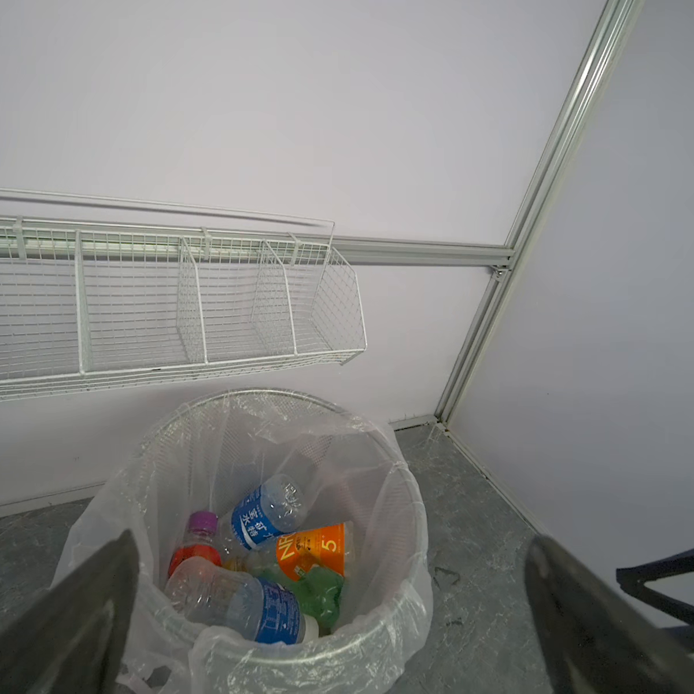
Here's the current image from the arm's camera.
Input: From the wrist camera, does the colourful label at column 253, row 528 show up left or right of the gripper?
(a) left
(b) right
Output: a
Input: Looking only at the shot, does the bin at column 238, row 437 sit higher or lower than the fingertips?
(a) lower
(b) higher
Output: b
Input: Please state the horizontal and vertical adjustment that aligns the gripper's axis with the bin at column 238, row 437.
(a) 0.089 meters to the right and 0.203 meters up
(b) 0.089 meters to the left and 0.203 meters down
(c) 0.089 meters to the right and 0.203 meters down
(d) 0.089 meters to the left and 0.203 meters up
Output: b
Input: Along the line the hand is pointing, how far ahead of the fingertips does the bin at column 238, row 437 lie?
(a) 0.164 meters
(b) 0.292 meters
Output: b
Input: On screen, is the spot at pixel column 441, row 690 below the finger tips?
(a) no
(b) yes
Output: b
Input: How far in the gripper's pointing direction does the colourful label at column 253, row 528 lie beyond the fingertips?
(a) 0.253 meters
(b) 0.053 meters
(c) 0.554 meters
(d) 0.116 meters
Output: a
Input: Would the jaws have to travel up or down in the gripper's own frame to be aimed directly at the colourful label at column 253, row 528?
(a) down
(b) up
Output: a
